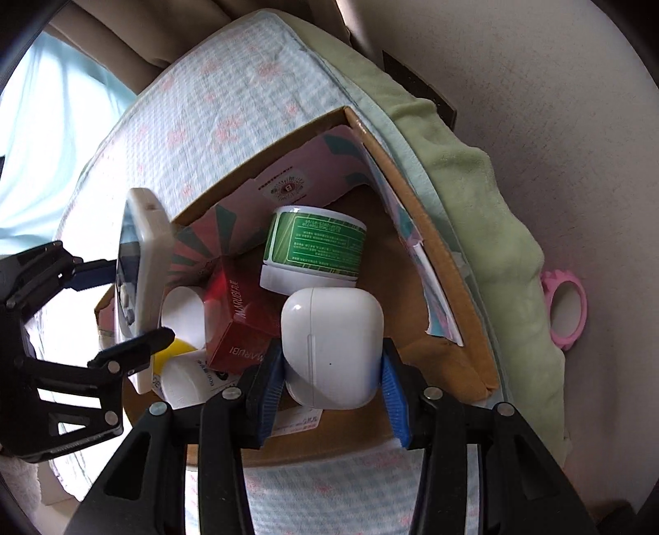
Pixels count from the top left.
which farther the yellow-capped white bottle at [181, 371] vs the green blanket at [486, 214]: The green blanket
the white earbud case at [332, 346] camera range: 10.0cm
the box at [450, 265] camera distance: 10.2cm
larger camera distance the red carton at [243, 325] or the surface at [340, 297]: The red carton at [243, 325]
the green-labelled white jar at [315, 251] → the white earbud case at [332, 346] length: 6.8cm
nearer item, the green-labelled white jar at [315, 251] vs the surface at [374, 436]: The surface at [374, 436]
